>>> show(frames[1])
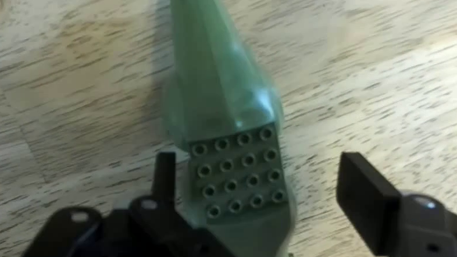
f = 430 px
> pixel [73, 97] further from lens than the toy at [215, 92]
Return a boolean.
true
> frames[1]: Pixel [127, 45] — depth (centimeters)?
about 18.2 centimeters
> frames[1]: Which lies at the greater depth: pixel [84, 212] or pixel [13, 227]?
pixel [13, 227]
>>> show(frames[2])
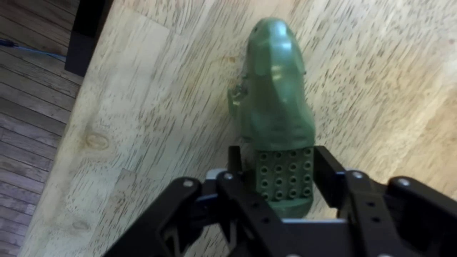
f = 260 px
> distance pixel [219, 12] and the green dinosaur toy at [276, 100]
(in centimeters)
about 7.3 centimeters
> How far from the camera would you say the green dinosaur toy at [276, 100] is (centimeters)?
about 12.6 centimeters
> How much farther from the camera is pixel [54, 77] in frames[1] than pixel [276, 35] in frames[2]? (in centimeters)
5.7 centimeters
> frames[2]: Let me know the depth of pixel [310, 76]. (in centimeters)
about 17.8 centimeters
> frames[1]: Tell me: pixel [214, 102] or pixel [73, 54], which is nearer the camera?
pixel [214, 102]
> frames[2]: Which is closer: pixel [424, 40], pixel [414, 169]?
pixel [424, 40]
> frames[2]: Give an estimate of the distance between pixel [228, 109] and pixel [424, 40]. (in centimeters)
about 14.3 centimeters
